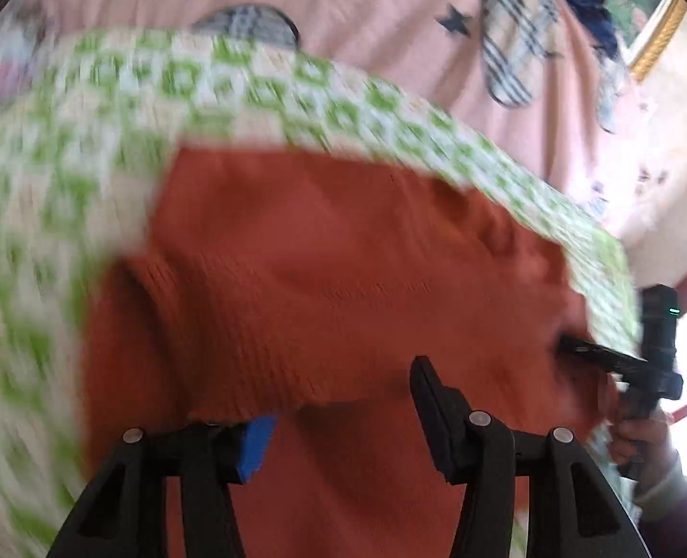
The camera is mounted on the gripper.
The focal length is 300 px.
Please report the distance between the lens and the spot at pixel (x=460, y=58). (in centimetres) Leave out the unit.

25.5

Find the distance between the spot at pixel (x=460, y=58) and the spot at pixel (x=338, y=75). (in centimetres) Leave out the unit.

14.9

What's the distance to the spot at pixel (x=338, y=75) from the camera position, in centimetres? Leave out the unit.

25.1

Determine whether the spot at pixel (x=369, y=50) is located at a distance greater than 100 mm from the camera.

Yep.

